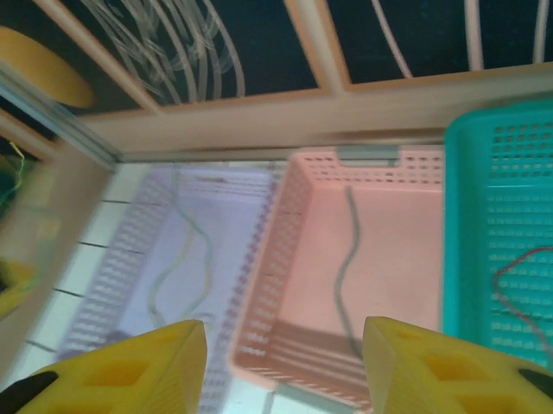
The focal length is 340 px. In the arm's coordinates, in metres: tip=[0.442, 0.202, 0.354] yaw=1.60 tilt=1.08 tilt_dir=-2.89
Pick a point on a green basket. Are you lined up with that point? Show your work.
Green basket: pixel (484, 216)
Going straight down, the gripper lands at: (407, 404)
Gap right in the picture ≈ 0.130 m
Gap up in the picture ≈ 0.191 m
Picture right, in the arm's axes = (cos(yaw), sin(yaw)) = (cos(1.60), sin(1.60)) = (-0.029, 1.000)
Picture up, in the arm's axes = (-sin(yaw), cos(yaw)) = (-1.000, -0.029)
Move = gap right · picture right + gap up · picture up = 0.130 · (-0.029, 1.000) + 0.191 · (-1.000, -0.029) = (-0.195, 0.124) m
New position = tip + move = (0.442, 0.202) + (-0.195, 0.124) = (0.247, 0.326) m
Distance to move = √((-0.195)² + 0.124²) = 0.231 m
Lined up (within 0.02 m)? 0.231 ≥ 0.02, so no
